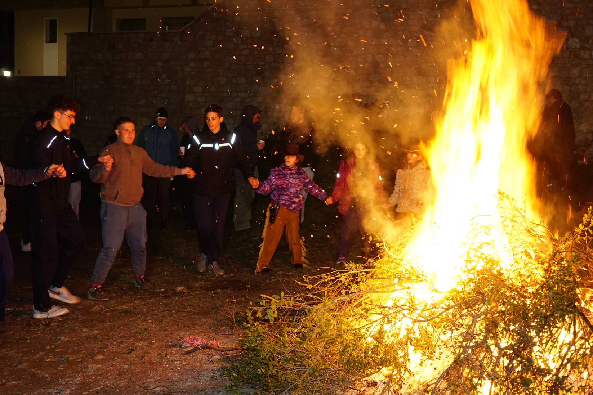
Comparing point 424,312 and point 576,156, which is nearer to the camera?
point 424,312

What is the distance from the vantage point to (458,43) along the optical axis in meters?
16.4

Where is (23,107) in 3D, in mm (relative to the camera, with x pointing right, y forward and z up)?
(-9741, 21922, 3202)

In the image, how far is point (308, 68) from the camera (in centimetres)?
1744

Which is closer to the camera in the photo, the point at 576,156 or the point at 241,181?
the point at 241,181

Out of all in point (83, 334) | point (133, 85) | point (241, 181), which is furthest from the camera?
point (133, 85)

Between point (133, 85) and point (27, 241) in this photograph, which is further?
point (133, 85)

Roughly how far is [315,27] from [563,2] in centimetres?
653

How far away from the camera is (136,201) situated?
6992 mm

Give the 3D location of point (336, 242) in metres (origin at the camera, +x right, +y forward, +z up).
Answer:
(0.66, 10.17, -0.74)

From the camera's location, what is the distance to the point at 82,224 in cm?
1133

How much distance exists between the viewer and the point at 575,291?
385cm

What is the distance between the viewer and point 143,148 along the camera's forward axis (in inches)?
433

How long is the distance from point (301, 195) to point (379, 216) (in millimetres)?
1201

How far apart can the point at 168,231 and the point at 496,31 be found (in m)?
6.56

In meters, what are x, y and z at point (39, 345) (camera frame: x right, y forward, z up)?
(-2.28, 5.45, -1.31)

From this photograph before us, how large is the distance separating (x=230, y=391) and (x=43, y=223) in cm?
279

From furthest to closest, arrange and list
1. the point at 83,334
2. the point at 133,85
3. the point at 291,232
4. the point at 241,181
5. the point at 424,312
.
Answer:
the point at 133,85
the point at 241,181
the point at 291,232
the point at 83,334
the point at 424,312

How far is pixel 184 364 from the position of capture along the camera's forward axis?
503 cm

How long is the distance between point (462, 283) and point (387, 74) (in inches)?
533

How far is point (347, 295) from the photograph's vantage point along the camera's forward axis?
14.5 feet

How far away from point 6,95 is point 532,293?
22.2 meters

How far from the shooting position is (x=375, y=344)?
418 cm
